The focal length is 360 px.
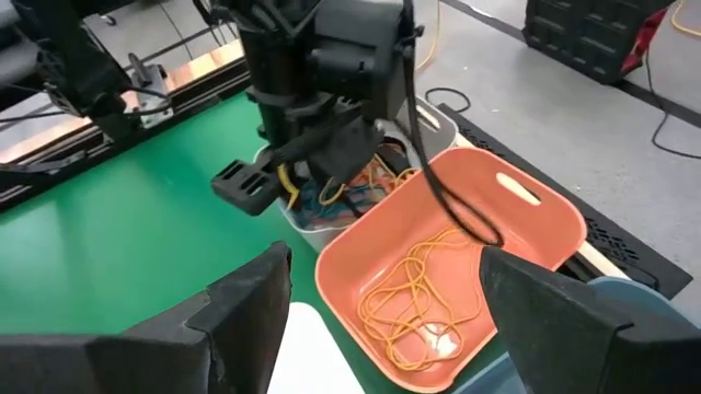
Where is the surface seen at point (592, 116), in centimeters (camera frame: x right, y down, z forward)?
(102.1, -35.6, 150.9)

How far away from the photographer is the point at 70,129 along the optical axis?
61.9 centimetres

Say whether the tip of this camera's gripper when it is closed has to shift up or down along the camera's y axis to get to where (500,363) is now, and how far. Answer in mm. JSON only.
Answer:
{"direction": "down", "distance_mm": 106}

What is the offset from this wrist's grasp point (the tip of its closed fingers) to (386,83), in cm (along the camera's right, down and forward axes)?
(1.0, -9.7, 13.0)

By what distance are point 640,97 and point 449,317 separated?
1.741m

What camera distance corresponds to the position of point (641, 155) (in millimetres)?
1353

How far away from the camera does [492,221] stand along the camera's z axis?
0.375m

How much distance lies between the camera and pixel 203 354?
0.057m

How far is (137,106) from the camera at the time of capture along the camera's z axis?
0.598 m

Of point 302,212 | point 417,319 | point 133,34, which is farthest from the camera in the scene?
point 133,34

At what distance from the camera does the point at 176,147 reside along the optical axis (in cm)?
55.3

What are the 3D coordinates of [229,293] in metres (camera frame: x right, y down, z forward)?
(-0.026, 0.019, 0.071)

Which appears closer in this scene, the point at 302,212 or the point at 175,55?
the point at 302,212

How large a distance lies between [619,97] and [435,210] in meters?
1.643

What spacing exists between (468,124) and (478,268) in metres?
0.570

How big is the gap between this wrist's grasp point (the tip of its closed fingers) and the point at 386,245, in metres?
0.258

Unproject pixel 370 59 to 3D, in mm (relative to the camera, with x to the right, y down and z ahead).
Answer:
(10, -92, 232)

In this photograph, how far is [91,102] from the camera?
0.497 m

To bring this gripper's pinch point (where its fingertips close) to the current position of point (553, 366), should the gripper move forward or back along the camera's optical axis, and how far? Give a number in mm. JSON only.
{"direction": "back", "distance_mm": 33}

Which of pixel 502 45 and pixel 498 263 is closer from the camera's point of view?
pixel 498 263

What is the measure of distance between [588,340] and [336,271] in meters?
0.273

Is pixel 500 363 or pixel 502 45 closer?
pixel 500 363

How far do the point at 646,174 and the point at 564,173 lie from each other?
277 mm

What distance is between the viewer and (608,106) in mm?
1523

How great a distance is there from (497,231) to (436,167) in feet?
0.312

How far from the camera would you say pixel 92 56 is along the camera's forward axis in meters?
0.461

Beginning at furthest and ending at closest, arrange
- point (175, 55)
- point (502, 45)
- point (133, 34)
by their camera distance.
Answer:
point (133, 34)
point (175, 55)
point (502, 45)
